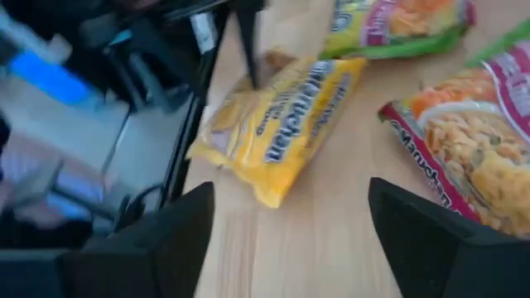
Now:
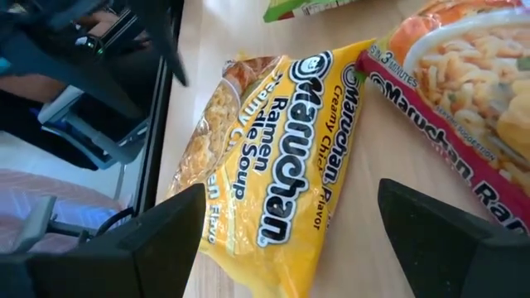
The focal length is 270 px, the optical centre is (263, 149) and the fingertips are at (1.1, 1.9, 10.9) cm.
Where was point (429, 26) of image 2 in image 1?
[441, 100]
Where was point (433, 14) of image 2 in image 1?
[445, 92]
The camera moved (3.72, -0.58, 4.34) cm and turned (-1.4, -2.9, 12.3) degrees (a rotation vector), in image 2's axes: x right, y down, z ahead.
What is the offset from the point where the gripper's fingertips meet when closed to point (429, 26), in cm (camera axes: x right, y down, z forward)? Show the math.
Match in image 1: (441, 100)
Lens distortion: small
With the camera's turn undone = (441, 100) rotated by (1.4, 2.9, -12.3) degrees = (446, 51)
Shift in y = 51 - 26 = 25 px
Pixels from centre = 51 - 149 = -98 px
Depth = (focal length × move down - pixels from centre × move ahead) / shift = (270 × (-0.58) - (-98) × 4.34) / 25 = (-156.6 - (-425.32)) / 25 = 268.72 / 25 = 10.7 cm
Right of the camera = (x - centre x) × depth / focal length = (429 - 263) × 10.7 / 270 = 6.6 cm
Down from the camera = (y - centre y) × depth / focal length = (26 - 149) × 10.7 / 270 = -4.9 cm
From the fingertips = (right, down, depth) - fingertips = (6.6, -4.9, 10.7) - (1.1, 1.9, 10.9) = (5.5, -6.8, -0.2) cm
Would the fingertips close on that exact spot? no
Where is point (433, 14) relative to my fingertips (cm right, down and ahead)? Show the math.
Match in image 1: (445, 92)
Lens distortion: small
With the camera's turn undone = (445, 92) rotated by (1.4, 2.9, -12.3) degrees = (449, 42)
Shift in y = 42 - 14 = 28 px
Pixels from centre = 42 - 149 = -107 px
Depth = (focal length × move down - pixels from centre × move ahead) / shift = (270 × (-0.58) - (-107) × 4.34) / 28 = (-156.6 - (-464.38)) / 28 = 307.78 / 28 = 11.0 cm
Right of the camera = (x - centre x) × depth / focal length = (433 - 263) × 11.0 / 270 = 6.9 cm
Down from the camera = (y - centre y) × depth / focal length = (14 - 149) × 11.0 / 270 = -5.5 cm
From the fingertips = (right, down, depth) - fingertips = (6.9, -5.5, 11.0) - (1.1, 1.9, 10.9) = (5.8, -7.4, 0.1) cm
Would the fingertips close on that exact spot? no
